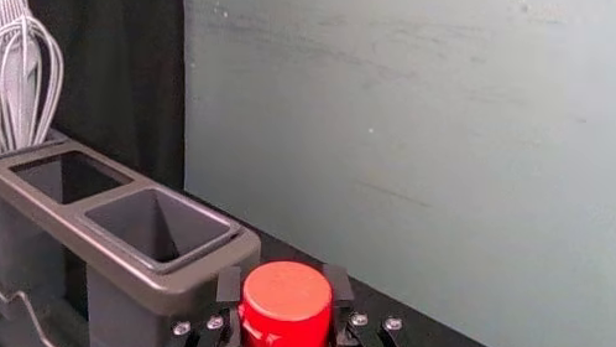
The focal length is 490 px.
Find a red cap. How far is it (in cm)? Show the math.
Position in the image: (287, 315)
Endpoints: (240, 319), (332, 319)
Size in the image = 332 − 240 = 92 px
Real size ≈ 2.6 cm
Distance = focal length × real size ÷ size in the image = 490 × 2.6 ÷ 92 = 13.8 cm
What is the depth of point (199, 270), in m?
0.198
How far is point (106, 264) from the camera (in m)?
0.207
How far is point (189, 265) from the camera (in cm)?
20.2
